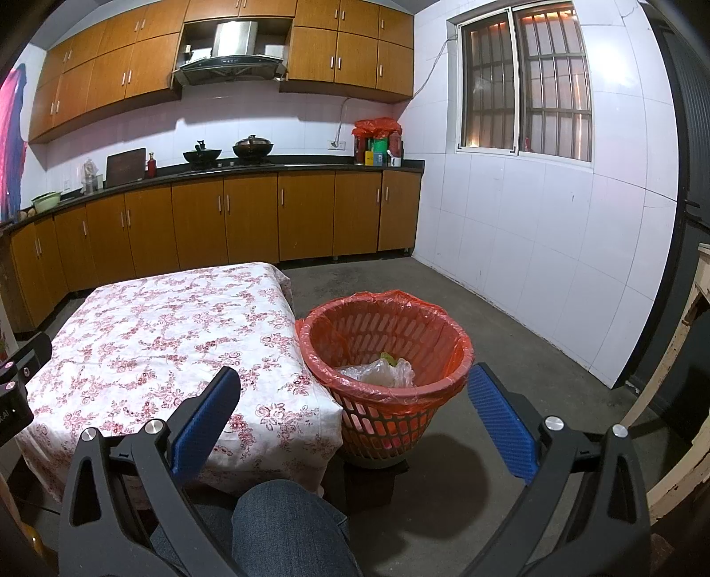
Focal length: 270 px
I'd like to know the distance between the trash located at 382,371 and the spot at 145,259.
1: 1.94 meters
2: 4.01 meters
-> 1
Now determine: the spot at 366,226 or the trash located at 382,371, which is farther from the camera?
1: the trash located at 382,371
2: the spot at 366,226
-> 2
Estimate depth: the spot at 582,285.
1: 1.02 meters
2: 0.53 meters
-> 1
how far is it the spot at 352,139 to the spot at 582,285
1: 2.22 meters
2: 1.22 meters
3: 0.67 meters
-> 1
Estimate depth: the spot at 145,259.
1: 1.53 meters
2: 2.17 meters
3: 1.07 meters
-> 1
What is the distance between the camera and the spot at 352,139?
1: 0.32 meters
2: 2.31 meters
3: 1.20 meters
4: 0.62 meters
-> 2
